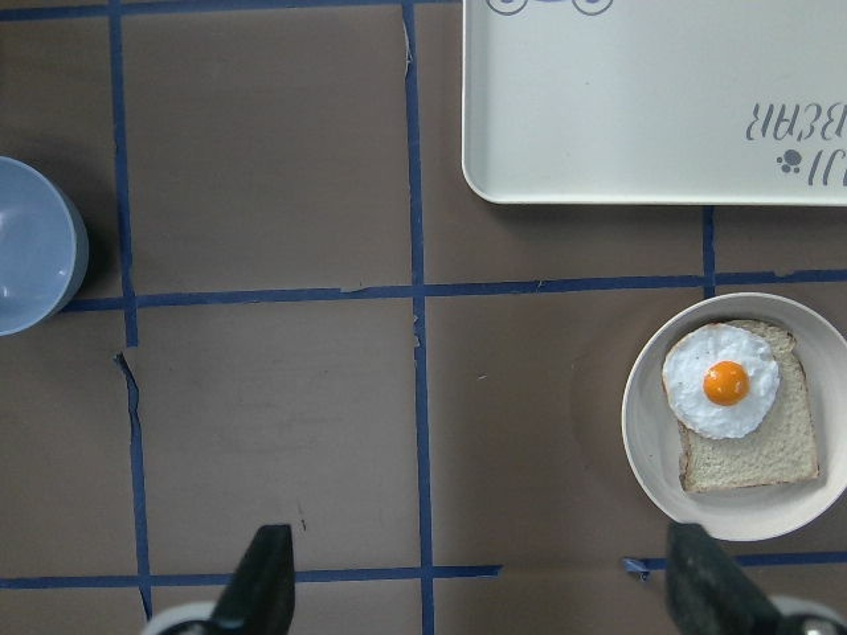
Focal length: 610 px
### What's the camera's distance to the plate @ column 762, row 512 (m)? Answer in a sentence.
The z-distance from the camera to the plate @ column 762, row 512 is 0.503 m.

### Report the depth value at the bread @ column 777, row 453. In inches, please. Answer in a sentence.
The bread @ column 777, row 453 lies at roughly 19.5 in from the camera.

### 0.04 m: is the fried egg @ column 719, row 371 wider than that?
Yep

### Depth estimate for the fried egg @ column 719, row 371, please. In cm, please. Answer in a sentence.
The fried egg @ column 719, row 371 has a depth from the camera of 47.9 cm.

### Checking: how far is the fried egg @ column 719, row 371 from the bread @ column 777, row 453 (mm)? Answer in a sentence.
Between the fried egg @ column 719, row 371 and the bread @ column 777, row 453, the distance is 89 mm.

